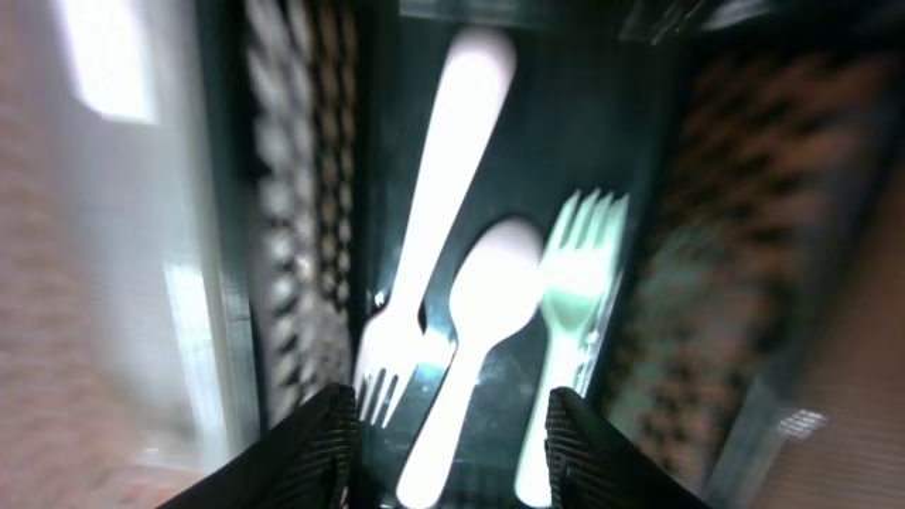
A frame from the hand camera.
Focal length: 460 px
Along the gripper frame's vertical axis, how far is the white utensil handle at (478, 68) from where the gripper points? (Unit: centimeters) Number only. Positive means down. -6.4
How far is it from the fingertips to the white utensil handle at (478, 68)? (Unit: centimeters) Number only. 11.1
